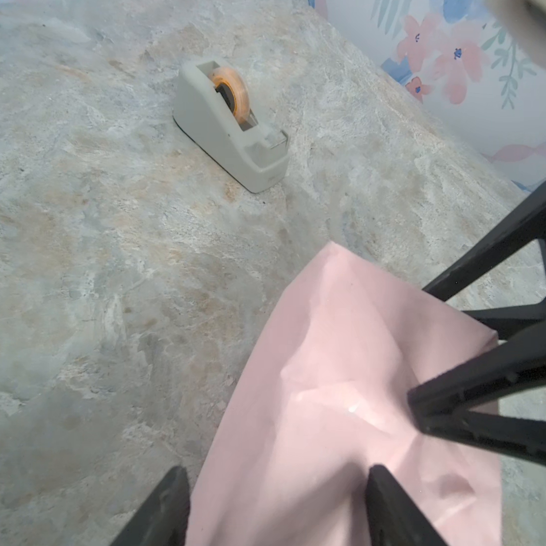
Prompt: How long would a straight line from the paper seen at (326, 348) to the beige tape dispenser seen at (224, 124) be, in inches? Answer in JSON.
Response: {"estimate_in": 9.8}

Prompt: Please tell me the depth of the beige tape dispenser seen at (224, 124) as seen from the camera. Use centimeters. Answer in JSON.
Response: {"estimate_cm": 29.3}

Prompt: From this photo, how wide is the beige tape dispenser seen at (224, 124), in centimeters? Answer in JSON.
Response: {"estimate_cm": 6.0}

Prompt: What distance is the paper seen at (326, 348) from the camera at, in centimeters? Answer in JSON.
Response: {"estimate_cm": 11.1}

